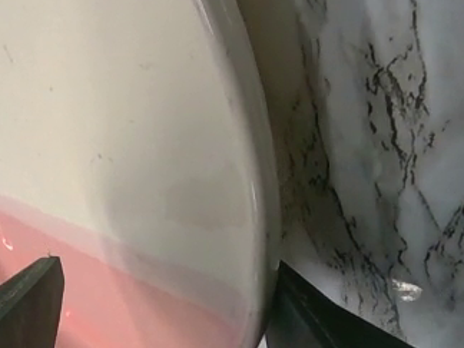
(1) Robot self-check: advance 10 cm in gripper direction; still short of the cream plate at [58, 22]?
(1) Yes
(2) No
Solution: (2)
(2) Could you tell me how far to the left or right the cream plate is from the fingers?
(1) 3.0 cm left
(2) 3.0 cm right
Solution: (1)
